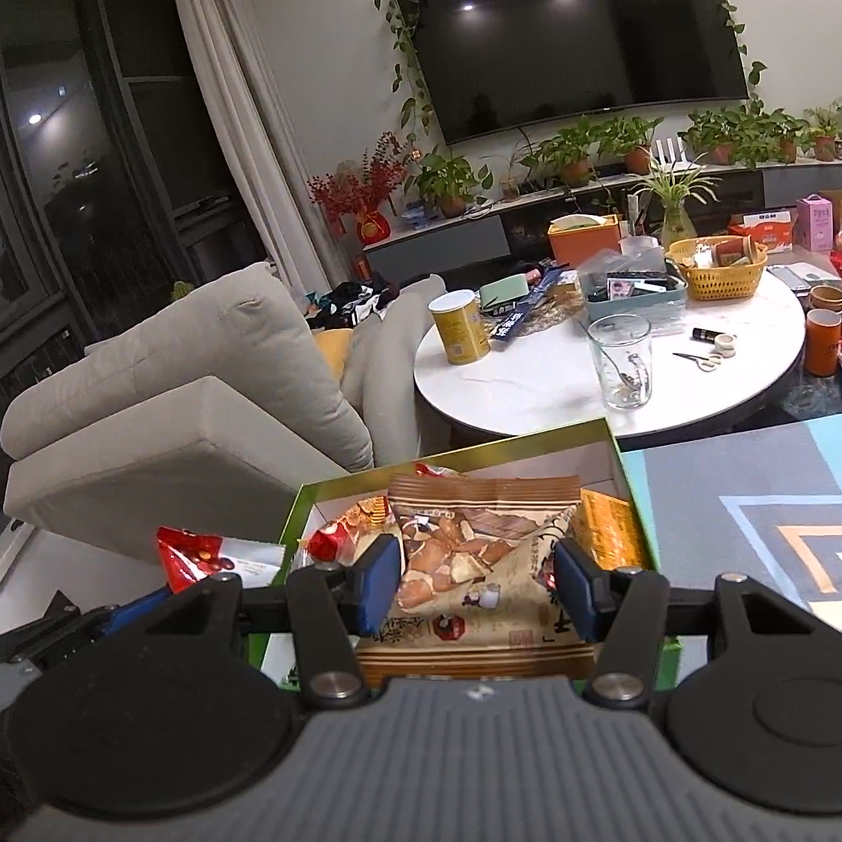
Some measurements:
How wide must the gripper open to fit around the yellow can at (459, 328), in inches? 3.3in.
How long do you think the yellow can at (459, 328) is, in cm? 13.4cm.
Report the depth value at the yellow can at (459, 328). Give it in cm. 83.1cm.
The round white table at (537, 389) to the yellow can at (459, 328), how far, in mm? 195mm.
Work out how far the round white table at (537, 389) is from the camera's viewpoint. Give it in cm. 73.6cm.
